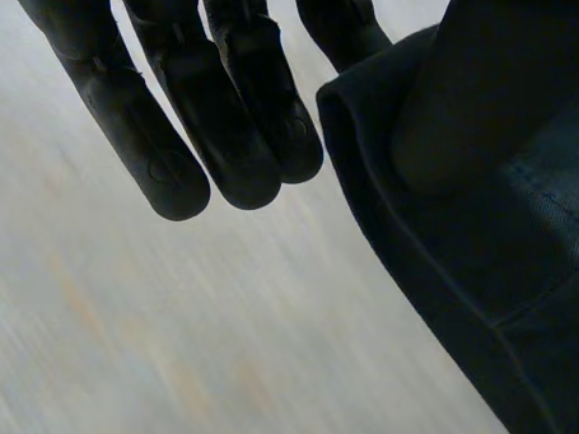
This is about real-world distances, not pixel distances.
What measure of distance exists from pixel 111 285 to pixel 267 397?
205 millimetres

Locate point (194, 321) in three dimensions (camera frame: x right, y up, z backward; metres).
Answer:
(-0.102, -0.112, -0.540)

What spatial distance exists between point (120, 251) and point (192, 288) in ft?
0.291

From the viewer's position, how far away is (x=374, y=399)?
1.732ft

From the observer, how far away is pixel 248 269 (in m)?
0.555

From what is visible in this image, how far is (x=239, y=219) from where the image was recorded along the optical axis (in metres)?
0.565

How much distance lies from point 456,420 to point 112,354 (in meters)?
0.369

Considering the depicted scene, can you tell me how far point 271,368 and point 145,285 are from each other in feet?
0.532

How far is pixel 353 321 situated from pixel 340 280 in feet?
0.153

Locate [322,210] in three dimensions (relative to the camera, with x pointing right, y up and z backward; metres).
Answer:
(0.038, 0.007, -0.572)

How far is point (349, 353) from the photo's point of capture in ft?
1.770

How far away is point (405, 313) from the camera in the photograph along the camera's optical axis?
550 mm

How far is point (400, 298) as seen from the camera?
1.818 feet

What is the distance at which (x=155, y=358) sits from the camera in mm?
530

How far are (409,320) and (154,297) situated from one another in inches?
10.97

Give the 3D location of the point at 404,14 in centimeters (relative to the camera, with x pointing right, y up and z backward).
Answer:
(15.2, 26.9, -65.5)

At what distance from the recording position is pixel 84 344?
52.9 centimetres

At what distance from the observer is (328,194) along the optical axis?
0.576 m
